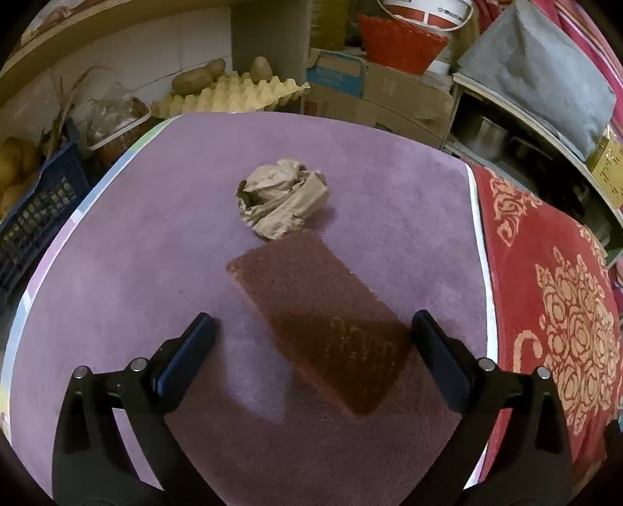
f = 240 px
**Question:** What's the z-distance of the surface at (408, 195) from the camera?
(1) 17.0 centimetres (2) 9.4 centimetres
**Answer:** 1

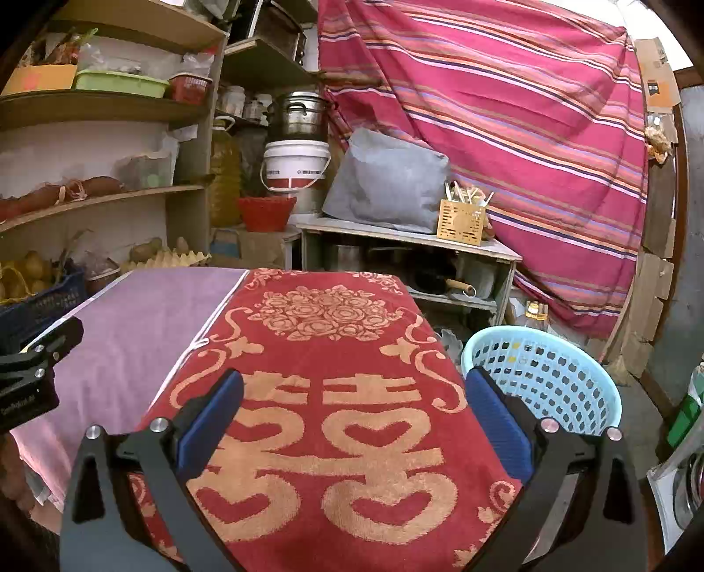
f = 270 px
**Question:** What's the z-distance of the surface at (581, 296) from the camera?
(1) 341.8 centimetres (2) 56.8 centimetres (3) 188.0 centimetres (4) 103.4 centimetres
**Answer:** 4

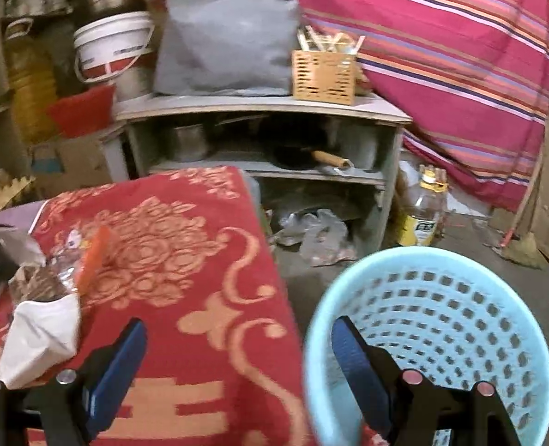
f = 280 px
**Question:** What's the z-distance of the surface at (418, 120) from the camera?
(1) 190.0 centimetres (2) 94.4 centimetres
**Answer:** 2

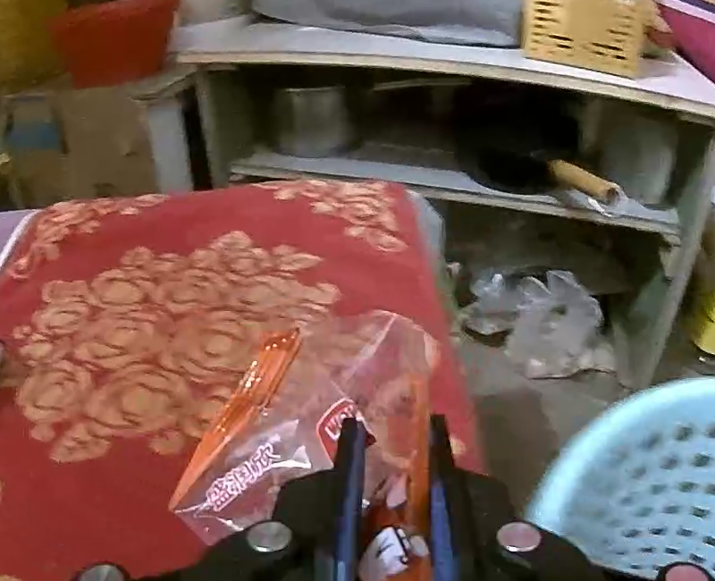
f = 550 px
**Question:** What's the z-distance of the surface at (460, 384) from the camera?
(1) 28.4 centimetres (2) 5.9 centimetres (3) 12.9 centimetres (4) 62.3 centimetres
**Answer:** 1

